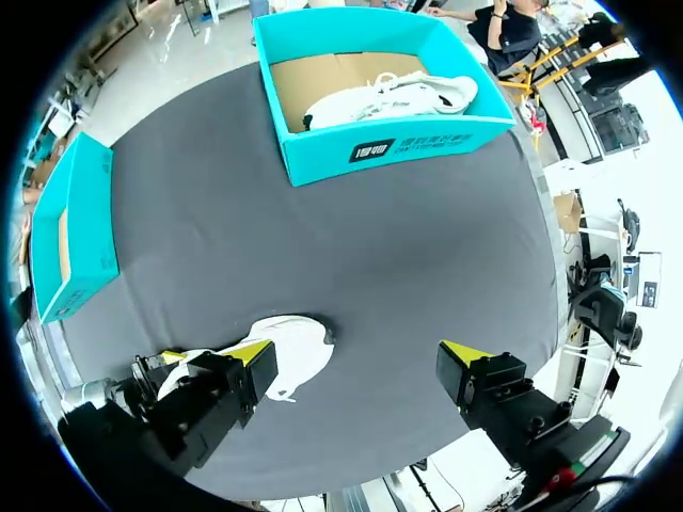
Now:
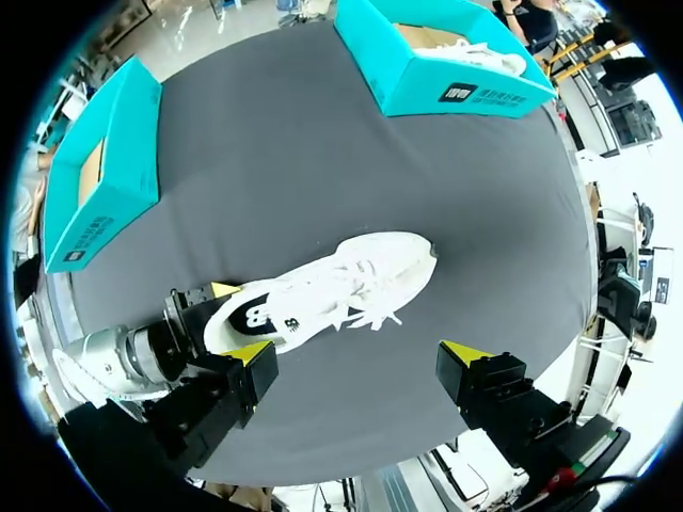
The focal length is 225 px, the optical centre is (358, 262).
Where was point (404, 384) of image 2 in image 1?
[331, 431]
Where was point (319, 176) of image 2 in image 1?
[233, 261]
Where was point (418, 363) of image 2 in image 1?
[341, 416]
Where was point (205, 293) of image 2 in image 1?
[159, 360]
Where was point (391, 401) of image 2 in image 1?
[321, 443]
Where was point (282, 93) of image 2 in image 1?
[201, 168]
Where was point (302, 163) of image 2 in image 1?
[219, 248]
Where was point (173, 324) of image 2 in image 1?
[141, 383]
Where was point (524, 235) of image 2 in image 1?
[462, 292]
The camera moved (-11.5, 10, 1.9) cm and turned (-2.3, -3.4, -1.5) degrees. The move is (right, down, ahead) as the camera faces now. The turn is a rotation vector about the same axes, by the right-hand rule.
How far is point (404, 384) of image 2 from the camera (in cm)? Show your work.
In image 1: (331, 431)
Lens distortion: too large to triangulate
Estimated depth ≈ 32.8 cm
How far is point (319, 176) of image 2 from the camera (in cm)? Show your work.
In image 1: (233, 261)
Lens distortion: too large to triangulate
Estimated depth ≈ 29.1 cm
